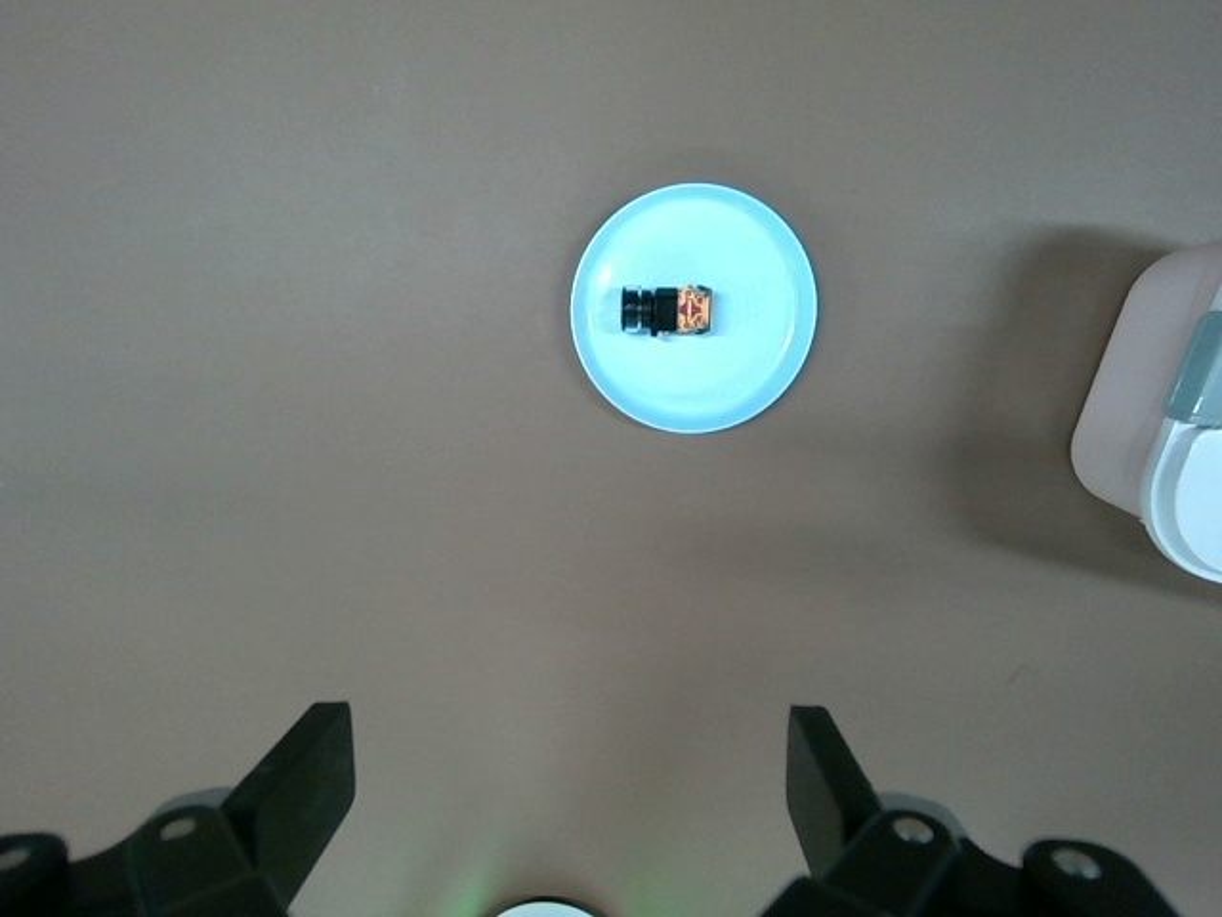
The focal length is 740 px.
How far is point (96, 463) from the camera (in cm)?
62.2
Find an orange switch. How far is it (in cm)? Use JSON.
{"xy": [669, 308], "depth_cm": 55.3}
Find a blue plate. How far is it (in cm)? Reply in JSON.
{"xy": [749, 365], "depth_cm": 57.8}
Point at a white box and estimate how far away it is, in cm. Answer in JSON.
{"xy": [1169, 409], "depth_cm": 43.4}
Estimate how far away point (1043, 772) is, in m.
0.644
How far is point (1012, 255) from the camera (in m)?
0.560
